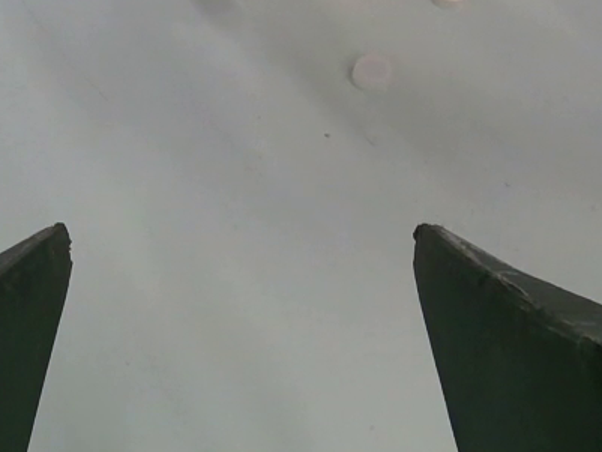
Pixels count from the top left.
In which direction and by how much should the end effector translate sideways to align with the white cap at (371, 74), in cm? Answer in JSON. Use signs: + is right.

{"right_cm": 10.8}

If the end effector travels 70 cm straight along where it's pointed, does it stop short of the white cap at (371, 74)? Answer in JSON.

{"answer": false}

